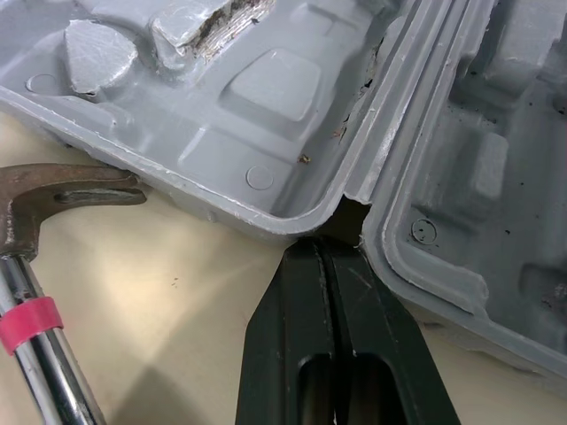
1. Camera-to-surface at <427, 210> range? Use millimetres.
Depth: 101 mm.
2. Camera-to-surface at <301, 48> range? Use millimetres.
Depth: 122 mm.
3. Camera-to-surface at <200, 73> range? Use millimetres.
Depth: 113 mm.
